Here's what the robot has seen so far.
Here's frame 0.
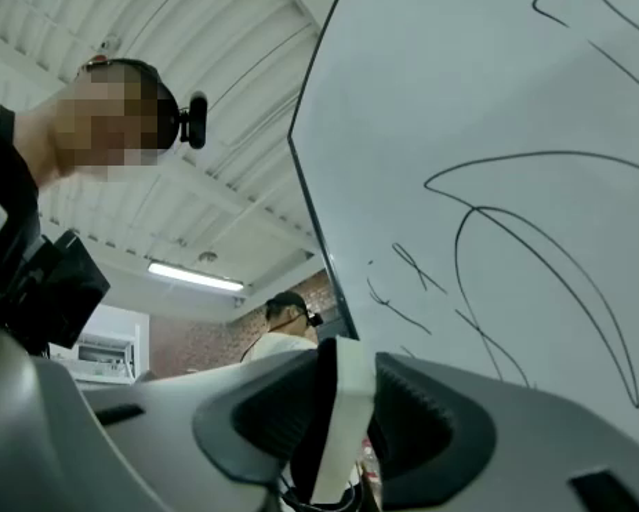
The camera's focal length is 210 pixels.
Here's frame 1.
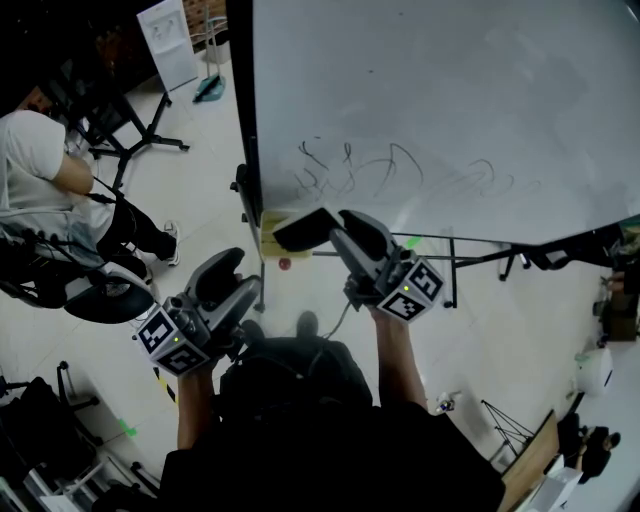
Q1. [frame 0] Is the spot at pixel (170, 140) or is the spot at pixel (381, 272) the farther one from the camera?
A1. the spot at pixel (170, 140)

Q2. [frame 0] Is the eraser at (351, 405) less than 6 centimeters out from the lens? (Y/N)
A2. N

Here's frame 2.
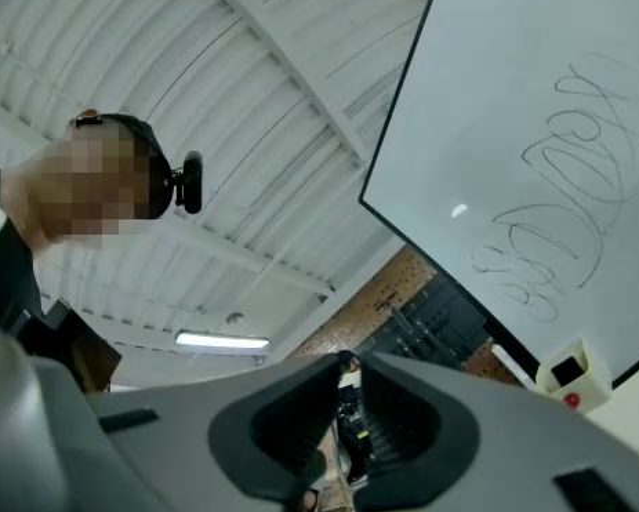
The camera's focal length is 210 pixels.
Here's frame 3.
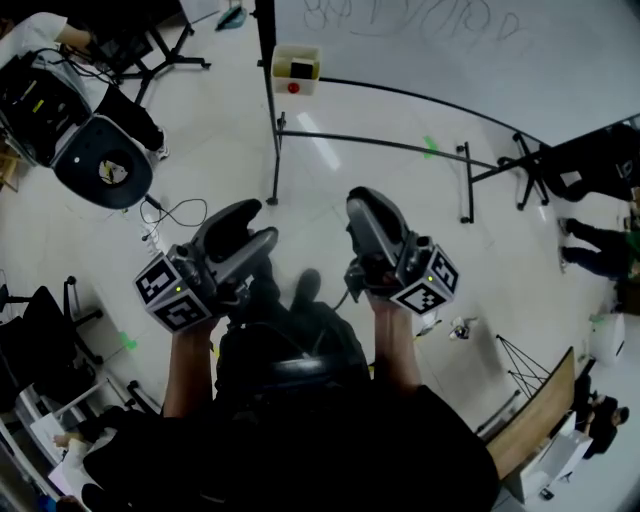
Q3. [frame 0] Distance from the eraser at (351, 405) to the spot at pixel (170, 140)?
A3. approx. 45.1 centimeters

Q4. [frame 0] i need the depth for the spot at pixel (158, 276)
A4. approx. 257.0 centimeters

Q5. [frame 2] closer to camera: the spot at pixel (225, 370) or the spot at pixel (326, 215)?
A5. the spot at pixel (326, 215)

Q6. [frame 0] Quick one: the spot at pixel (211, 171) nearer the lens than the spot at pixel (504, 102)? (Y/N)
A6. N

